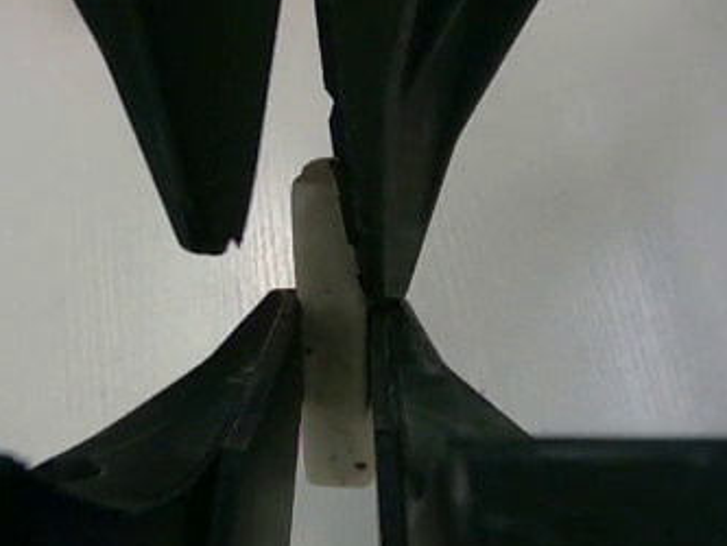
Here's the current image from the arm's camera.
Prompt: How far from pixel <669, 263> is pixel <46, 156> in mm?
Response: 303 mm

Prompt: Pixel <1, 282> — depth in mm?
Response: 383 mm

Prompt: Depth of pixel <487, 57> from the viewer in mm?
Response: 128 mm

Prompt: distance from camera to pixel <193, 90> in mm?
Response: 125 mm

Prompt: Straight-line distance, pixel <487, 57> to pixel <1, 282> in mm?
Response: 315 mm

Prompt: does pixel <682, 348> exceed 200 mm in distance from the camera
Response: yes

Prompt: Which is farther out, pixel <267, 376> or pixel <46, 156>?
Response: pixel <46, 156>

